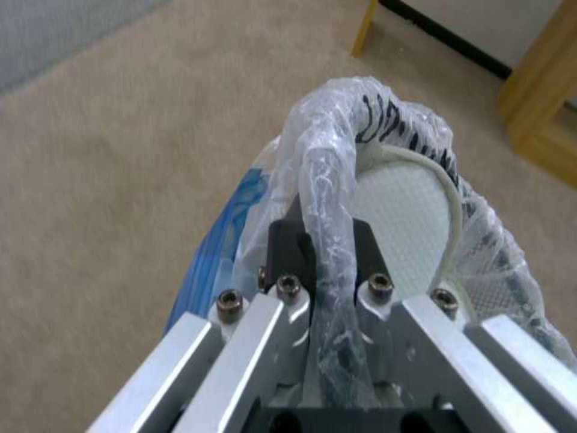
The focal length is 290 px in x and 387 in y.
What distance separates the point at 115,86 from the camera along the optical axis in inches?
24.05

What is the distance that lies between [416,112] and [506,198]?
908mm

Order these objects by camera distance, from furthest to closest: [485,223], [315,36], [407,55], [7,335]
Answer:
[407,55] > [315,36] > [7,335] > [485,223]

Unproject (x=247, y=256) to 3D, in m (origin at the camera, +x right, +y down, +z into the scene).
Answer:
(-0.017, 0.014, 0.131)

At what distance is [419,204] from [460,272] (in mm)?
82

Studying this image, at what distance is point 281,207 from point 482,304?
0.562 feet

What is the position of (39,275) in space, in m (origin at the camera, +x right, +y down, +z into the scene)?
(-0.337, 0.061, 0.391)

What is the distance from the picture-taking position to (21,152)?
47.5cm

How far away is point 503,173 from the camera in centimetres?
94.2

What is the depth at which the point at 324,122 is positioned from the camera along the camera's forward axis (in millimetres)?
120

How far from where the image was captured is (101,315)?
389 millimetres

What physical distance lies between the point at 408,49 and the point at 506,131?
47.2 cm

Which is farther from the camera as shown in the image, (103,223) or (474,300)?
(103,223)

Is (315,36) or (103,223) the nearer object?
(103,223)

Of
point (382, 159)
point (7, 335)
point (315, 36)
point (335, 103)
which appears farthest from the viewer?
point (315, 36)

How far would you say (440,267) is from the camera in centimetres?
16.3

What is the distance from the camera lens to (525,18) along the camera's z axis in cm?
133.2

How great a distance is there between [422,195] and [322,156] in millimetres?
79

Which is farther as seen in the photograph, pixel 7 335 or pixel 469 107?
pixel 469 107

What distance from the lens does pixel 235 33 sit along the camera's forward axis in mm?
870

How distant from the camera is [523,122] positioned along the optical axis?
107.2 cm

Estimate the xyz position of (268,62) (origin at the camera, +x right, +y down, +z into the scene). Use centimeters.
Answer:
(-5.0, -33.4, 84.1)

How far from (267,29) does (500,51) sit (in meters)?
1.22
